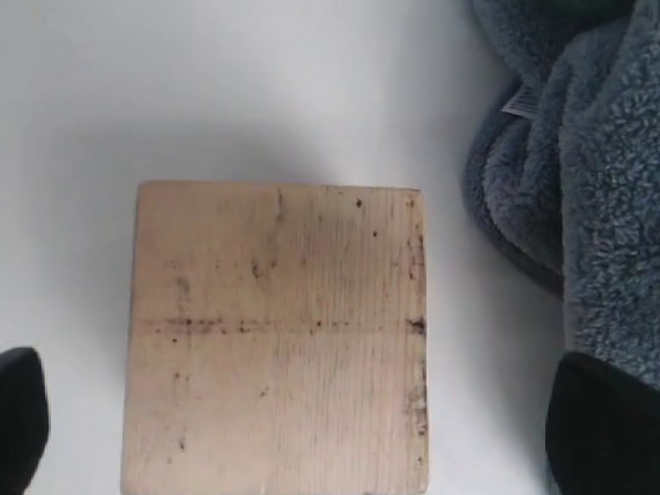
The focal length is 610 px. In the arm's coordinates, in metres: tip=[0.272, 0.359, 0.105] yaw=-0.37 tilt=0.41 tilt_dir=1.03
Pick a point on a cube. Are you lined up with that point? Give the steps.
Cube: at (276, 339)
Spot straight below the gripper: (284, 394)
Gap right in the picture ≈ -0.002 m
Gap up in the picture ≈ 0.014 m
Picture right, in the arm's axes = (cos(yaw), sin(yaw)) = (cos(-0.37), sin(-0.37)) = (0.932, -0.362)
Picture up, in the arm's axes = (-sin(yaw), cos(yaw)) = (0.362, 0.932)
Move = gap right × picture right + gap up × picture up = -0.002 × (0.932, -0.362) + 0.014 × (0.362, 0.932) = (0.003, 0.014) m
New position = tip + move = (0.272, 0.359) + (0.003, 0.014) = (0.275, 0.373) m
Distance to move = √(0.003² + 0.014²) = 0.014 m
Lined up (within 0.02 m)? 0.014 < 0.02, so yes
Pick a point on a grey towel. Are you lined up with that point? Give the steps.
Grey towel: at (606, 203)
Spot straight below the gripper: (284, 394)
Gap right in the picture ≈ 0.089 m
Gap up in the picture ≈ 0.052 m
Picture right, in the arm's axes = (cos(yaw), sin(yaw)) = (cos(-0.37), sin(-0.37)) = (0.932, -0.362)
Picture up, in the arm's axes = (-sin(yaw), cos(yaw)) = (0.362, 0.932)
Move = gap right × picture right + gap up × picture up = 0.089 × (0.932, -0.362) + 0.052 × (0.362, 0.932) = (0.102, 0.016) m
New position = tip + move = (0.272, 0.359) + (0.102, 0.016) = (0.374, 0.375) m
Distance to move = √(0.102² + 0.016²) = 0.103 m
Lined up (within 0.02 m)? 0.103 ≥ 0.02, so no
